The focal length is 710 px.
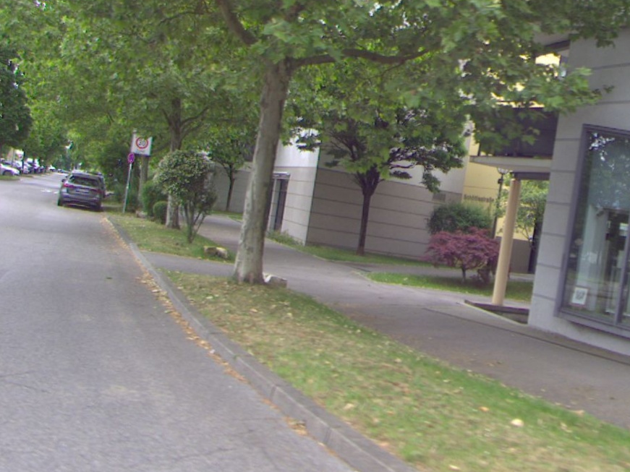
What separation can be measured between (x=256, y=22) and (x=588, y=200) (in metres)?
7.00

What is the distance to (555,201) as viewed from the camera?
12854mm

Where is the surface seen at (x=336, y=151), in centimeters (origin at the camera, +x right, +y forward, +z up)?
(94, 2875, 326)

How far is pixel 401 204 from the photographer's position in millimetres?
29718

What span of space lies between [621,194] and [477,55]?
19.7 ft

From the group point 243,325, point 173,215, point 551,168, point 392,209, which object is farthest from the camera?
point 392,209

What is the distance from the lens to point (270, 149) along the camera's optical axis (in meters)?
11.0

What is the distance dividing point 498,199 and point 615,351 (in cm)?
1148

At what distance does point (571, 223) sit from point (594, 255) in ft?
2.47

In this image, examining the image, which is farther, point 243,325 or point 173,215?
point 173,215

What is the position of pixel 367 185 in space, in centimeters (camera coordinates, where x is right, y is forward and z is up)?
(197, 2565, 175)

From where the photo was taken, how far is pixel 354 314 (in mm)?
12090

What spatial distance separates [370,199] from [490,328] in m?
14.2

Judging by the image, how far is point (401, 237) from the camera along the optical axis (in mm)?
29841

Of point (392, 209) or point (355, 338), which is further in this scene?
point (392, 209)

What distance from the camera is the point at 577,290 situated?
12.0 meters

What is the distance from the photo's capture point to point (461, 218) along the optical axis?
26082 mm

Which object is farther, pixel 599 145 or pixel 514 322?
pixel 514 322

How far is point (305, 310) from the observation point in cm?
992

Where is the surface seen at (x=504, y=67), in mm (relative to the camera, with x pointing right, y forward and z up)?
(2231, 8141, 1910)

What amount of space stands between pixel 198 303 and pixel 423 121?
5899 millimetres

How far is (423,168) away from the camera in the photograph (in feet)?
97.9

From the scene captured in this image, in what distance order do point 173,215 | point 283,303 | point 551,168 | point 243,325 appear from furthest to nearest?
point 173,215
point 551,168
point 283,303
point 243,325
